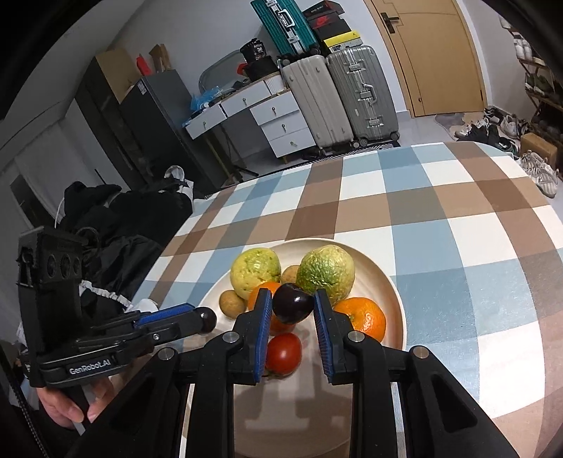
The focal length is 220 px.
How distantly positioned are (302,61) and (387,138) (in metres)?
0.818

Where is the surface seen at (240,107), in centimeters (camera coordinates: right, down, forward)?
(-39.5, -105.4, 139.7)

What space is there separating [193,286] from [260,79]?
5.224 ft

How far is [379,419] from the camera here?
0.131 feet

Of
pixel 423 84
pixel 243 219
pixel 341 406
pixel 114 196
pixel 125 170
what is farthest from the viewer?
pixel 125 170

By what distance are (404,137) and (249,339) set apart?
176.1cm

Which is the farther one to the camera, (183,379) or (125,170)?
(125,170)

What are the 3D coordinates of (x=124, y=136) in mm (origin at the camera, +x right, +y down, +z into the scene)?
(-1973, -1264, 1742)

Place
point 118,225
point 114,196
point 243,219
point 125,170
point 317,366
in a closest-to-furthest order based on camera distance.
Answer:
point 317,366, point 243,219, point 118,225, point 114,196, point 125,170

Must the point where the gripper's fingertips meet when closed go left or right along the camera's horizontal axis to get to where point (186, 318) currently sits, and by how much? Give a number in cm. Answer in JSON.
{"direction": "left", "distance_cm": 8.1}

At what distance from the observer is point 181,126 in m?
1.626

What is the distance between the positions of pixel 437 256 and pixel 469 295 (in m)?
0.050

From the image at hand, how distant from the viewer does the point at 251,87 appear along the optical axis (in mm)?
1280

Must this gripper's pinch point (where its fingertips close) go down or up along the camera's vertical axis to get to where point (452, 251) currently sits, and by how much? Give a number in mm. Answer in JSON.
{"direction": "up", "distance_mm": 30}

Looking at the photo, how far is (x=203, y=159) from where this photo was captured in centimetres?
187.9

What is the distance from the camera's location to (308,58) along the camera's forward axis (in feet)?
3.430

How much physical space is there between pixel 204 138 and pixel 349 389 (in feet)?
7.304

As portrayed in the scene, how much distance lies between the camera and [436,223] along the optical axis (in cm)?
18.7

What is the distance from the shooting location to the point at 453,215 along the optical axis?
0.182 metres

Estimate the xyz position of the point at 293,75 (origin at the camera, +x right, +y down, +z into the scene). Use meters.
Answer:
(0.011, -1.159, 1.159)

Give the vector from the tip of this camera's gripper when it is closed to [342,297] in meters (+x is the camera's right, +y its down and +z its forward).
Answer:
(0.038, 0.004, 0.028)

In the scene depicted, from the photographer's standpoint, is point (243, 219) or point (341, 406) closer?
point (341, 406)

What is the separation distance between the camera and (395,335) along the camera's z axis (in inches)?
4.73

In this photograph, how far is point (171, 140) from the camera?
1.645 m

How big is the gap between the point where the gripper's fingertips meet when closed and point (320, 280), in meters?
0.032

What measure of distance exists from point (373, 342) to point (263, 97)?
5.602ft

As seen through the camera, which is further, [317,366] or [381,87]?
[381,87]
